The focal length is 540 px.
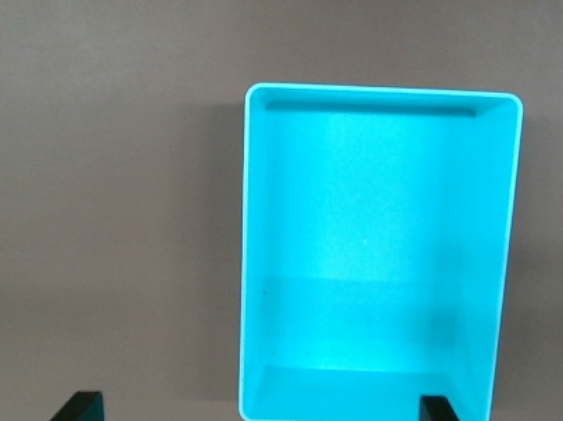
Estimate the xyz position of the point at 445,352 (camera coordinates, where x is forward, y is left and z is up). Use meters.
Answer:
(0.584, -0.181, -0.157)

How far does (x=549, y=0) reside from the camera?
0.524 m

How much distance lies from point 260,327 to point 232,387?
87 millimetres

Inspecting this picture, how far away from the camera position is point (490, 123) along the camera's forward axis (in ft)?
1.653

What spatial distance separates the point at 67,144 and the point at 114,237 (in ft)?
0.362

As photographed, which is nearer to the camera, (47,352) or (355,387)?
(355,387)

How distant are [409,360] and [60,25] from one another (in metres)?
0.514

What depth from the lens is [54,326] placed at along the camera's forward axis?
0.611 meters

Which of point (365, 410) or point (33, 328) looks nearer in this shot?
point (365, 410)

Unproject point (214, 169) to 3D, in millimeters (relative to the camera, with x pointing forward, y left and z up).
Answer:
(572, 71, 43)

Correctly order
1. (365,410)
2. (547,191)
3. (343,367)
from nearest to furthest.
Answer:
(365,410) < (547,191) < (343,367)

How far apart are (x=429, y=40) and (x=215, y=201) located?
27.6 centimetres

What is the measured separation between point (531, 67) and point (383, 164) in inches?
7.07

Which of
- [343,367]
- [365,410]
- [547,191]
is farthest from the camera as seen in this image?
[343,367]

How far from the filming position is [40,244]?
1.956 feet

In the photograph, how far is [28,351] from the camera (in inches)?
24.34

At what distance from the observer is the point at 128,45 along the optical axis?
1.823 feet

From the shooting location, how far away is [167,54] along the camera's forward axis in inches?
21.85

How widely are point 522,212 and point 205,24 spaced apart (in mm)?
384

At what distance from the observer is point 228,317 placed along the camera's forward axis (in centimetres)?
59.8

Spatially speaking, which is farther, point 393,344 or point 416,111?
point 393,344

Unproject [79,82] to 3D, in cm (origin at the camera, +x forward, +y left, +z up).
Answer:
(56.5, 21.0, 13.4)

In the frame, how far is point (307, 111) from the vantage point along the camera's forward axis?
55.5 centimetres
